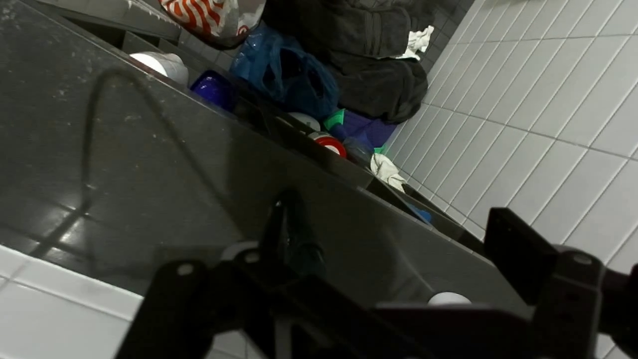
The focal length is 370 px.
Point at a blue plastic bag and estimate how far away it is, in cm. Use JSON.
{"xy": [273, 64], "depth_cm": 88.6}
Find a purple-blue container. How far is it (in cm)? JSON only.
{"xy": [213, 88], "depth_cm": 59.2}
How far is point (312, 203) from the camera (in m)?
0.389
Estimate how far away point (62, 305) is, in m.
0.327
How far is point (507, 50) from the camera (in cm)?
101.8
